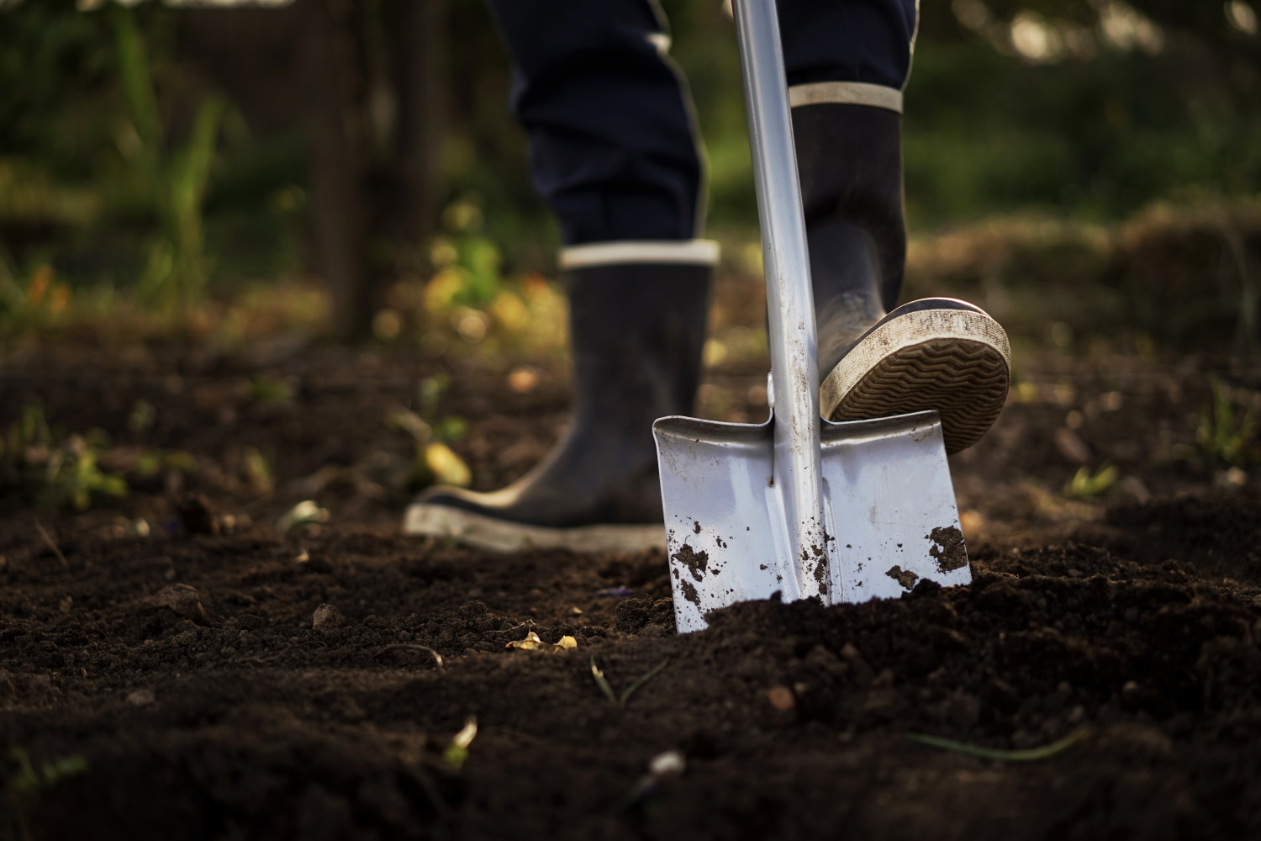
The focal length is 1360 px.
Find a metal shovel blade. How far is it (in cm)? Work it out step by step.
Pixel: (757, 523)
Opposite edges: (666, 518), (956, 508)
Span in the image = √((956 - 666)² + (518 - 508)²) = 290 px
True span ≈ 21.0 cm
Distance = focal length · true span / span in the image = 1360 · 21.0 / 290 = 98.5 cm
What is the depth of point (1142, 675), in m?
0.848
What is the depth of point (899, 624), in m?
0.891
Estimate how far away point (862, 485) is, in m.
0.990
